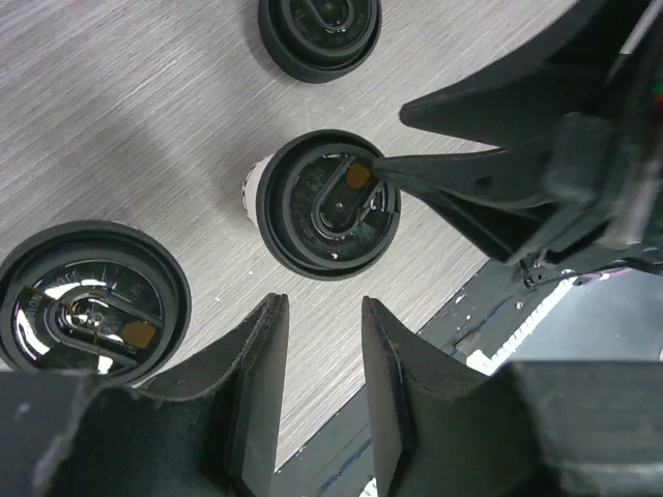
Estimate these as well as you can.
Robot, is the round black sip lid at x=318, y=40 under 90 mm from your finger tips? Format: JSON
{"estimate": false}
